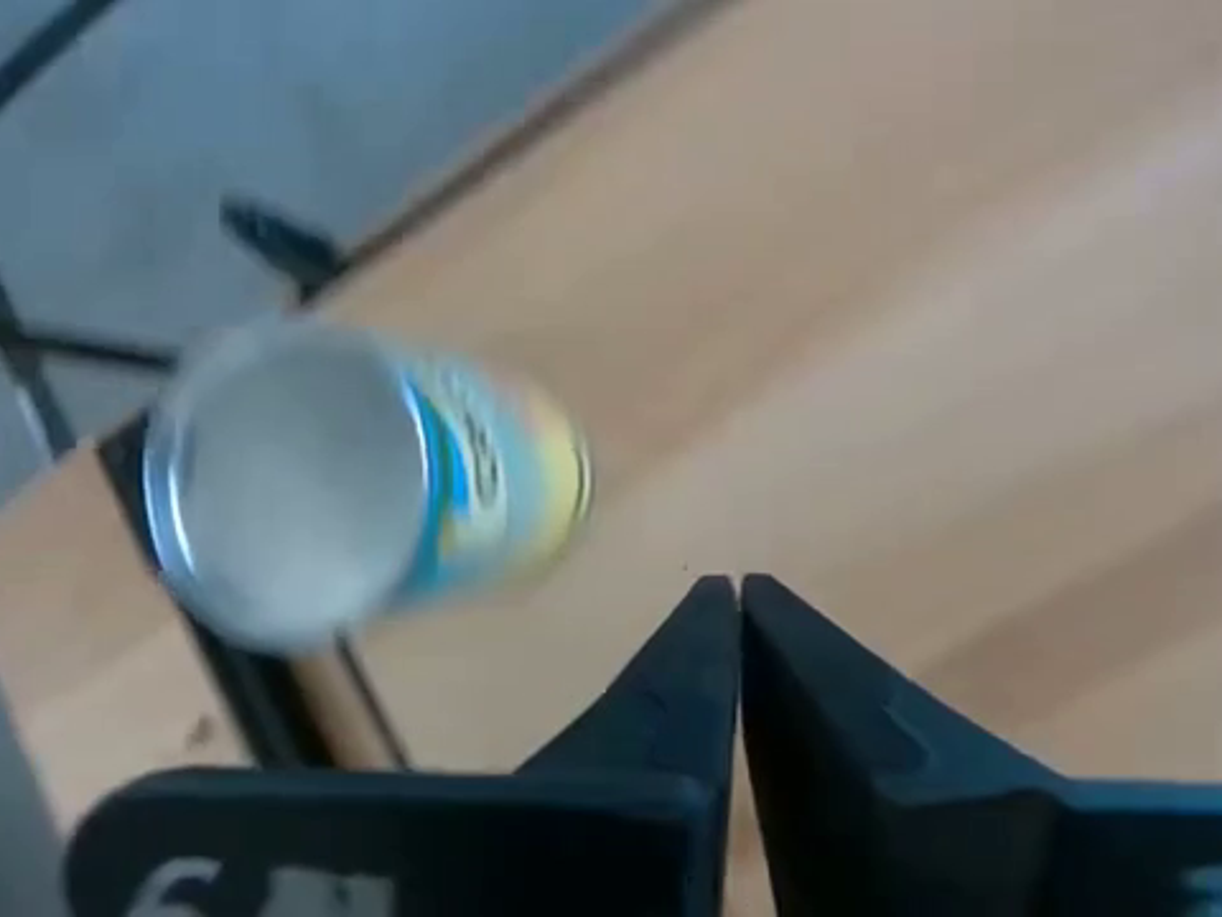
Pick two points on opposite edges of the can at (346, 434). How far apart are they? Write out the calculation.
Physical size ~ 6.6 cm
Endpoints: (301, 315), (411, 608)
Size in the image = sqrt((411 - 301)**2 + (608 - 315)**2) = 313 px
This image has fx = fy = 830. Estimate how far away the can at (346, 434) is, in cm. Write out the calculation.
Depth = focal length * physical size / size in the image = 830 * 6.6 / 313 = 17.5 cm
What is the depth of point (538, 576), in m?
0.26
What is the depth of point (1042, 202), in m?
0.23
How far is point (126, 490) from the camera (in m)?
0.33
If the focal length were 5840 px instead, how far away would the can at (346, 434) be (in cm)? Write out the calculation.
Depth = focal length * physical size / size in the image = 5840 * 6.6 / 313 = 123.1 cm
